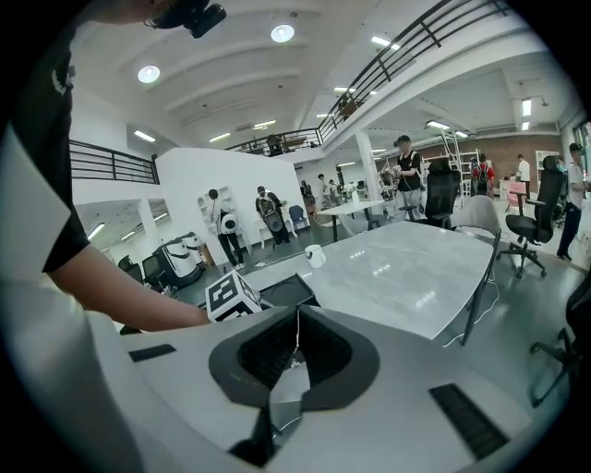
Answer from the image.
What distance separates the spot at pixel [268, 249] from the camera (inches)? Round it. 140 in
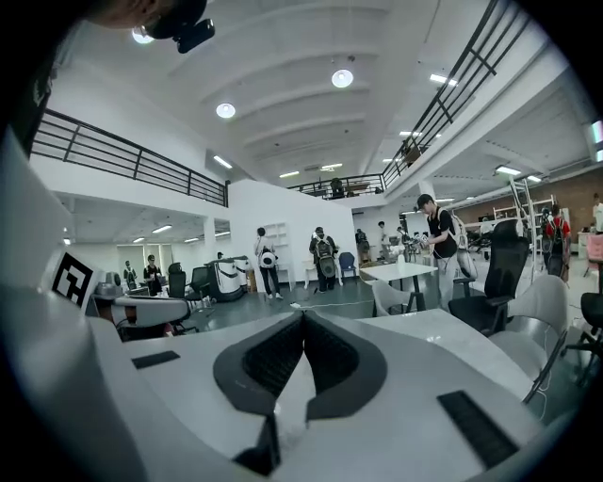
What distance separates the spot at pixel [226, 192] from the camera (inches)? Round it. 183 in
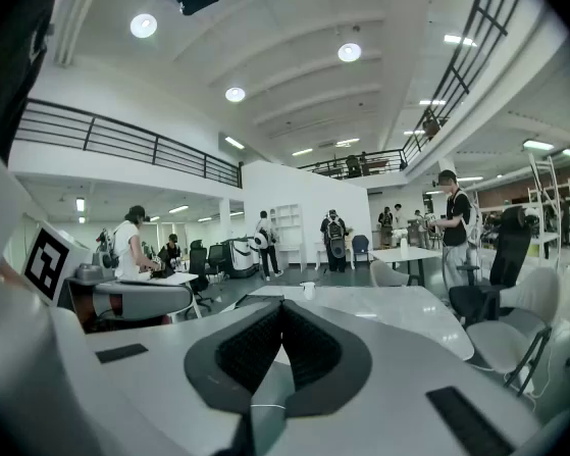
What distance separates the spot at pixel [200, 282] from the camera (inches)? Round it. 90 in
